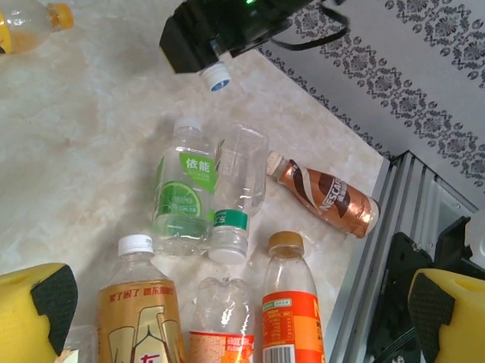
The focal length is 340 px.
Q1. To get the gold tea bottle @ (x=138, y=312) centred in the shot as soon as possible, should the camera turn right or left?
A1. left

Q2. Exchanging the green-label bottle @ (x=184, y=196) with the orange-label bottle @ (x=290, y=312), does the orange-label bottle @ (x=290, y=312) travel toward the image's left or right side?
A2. left

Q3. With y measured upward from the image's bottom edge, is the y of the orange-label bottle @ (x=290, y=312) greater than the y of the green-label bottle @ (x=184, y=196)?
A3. no

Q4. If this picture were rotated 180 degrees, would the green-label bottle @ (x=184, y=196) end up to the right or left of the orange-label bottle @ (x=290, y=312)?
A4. right

